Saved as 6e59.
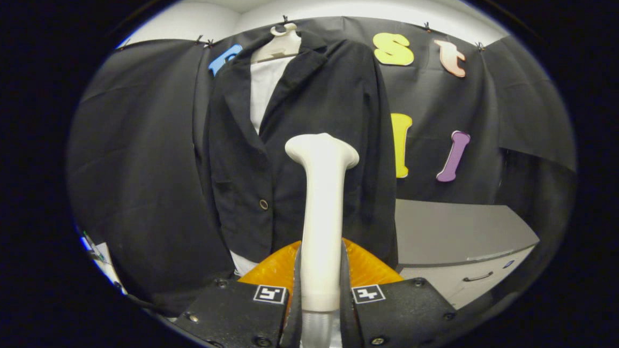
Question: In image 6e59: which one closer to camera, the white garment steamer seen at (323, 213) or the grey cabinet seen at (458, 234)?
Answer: white garment steamer

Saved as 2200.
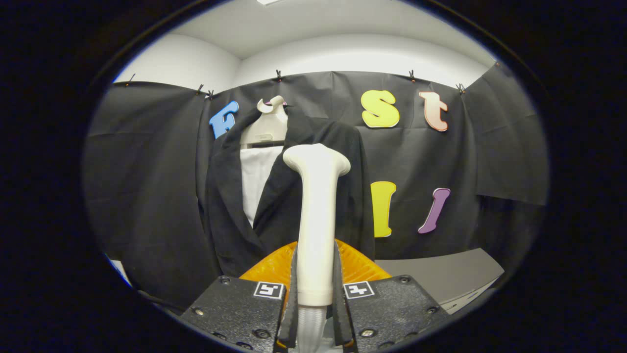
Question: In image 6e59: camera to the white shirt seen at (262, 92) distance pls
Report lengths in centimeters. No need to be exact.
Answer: 31

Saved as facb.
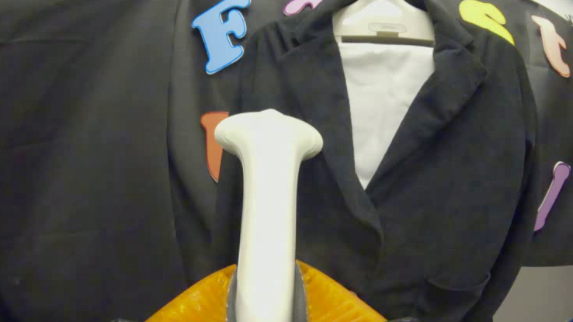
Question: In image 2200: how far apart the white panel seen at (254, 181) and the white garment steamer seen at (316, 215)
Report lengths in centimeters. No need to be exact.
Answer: 24

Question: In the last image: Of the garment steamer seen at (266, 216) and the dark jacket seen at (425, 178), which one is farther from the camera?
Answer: dark jacket

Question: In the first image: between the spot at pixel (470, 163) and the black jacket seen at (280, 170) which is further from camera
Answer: spot at pixel (470, 163)

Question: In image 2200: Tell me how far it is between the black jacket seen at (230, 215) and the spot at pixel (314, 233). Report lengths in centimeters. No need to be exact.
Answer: 26

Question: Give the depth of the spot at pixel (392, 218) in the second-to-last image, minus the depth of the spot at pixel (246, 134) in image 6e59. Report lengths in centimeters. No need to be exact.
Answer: 36

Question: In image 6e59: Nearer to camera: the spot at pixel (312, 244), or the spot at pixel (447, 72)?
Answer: spot at pixel (312, 244)

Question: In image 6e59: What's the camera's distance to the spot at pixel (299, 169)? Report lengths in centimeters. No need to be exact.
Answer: 31

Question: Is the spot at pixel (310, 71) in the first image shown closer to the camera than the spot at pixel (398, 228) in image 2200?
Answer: Yes

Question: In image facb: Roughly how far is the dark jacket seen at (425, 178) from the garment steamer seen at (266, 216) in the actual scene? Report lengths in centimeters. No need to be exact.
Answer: 19

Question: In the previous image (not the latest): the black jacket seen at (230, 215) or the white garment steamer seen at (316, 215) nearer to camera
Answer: white garment steamer

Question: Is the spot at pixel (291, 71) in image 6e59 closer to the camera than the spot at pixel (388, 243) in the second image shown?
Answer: Yes

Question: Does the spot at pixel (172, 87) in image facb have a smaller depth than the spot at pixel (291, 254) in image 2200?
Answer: No

